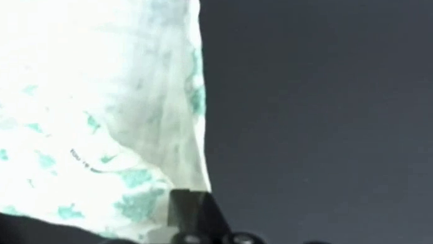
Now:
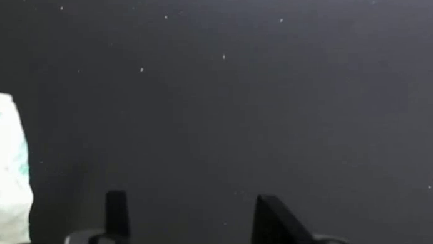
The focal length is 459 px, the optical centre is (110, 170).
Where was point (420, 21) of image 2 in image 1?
out of view
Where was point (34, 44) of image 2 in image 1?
out of view
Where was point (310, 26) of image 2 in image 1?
out of view
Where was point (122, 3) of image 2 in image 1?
out of view
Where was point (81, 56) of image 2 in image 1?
out of view
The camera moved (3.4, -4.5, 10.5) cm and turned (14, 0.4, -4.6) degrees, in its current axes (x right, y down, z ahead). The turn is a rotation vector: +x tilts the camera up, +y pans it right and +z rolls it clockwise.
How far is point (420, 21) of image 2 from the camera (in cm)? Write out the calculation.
Same point in image 1: out of view, so can't triangulate
Depth ≈ 23.8 cm
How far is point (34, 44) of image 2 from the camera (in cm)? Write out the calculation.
Same point in image 1: out of view, so can't triangulate
Depth ≈ 26.3 cm
